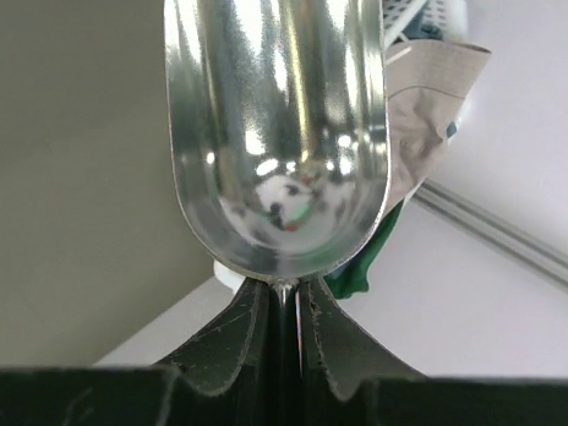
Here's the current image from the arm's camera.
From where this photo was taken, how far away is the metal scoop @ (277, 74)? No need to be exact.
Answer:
11 cm
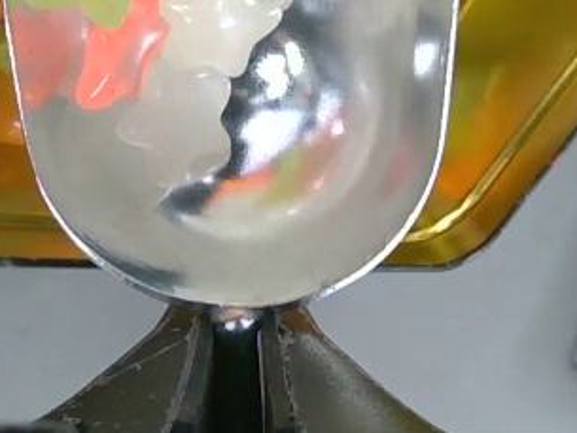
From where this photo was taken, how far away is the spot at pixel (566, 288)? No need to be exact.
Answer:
34 cm
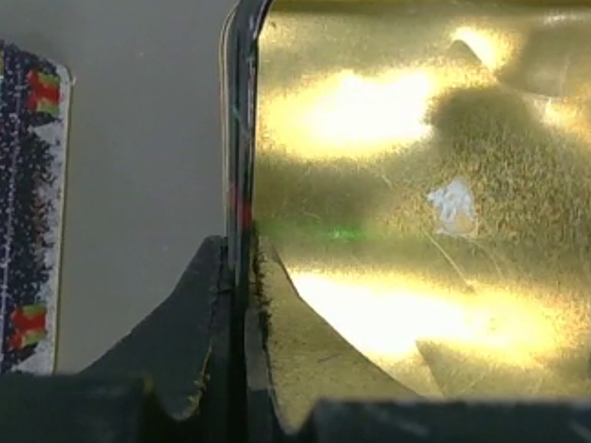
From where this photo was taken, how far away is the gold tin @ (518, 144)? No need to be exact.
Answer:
18 cm
